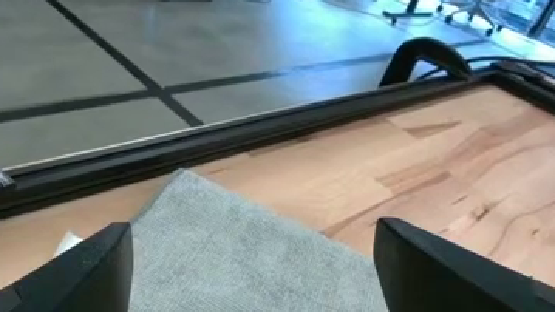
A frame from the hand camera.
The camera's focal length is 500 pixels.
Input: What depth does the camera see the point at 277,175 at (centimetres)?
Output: 39.6 cm
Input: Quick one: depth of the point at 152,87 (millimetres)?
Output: 2176 mm
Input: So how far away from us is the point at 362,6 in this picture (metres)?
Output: 4.505 m
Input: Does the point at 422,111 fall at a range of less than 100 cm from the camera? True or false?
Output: True
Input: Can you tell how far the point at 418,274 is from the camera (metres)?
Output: 0.091 m
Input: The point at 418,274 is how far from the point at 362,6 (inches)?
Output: 183.4 in
